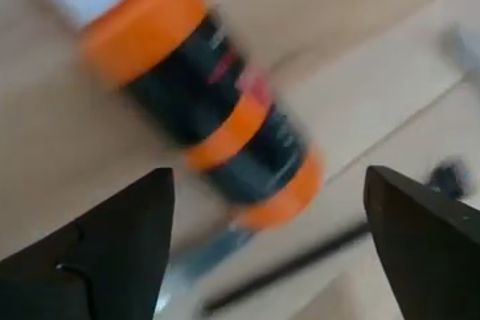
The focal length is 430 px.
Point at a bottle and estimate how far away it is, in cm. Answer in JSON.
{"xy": [161, 52], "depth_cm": 10.1}
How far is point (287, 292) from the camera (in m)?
0.174
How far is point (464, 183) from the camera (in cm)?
22.8
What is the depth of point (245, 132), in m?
0.112
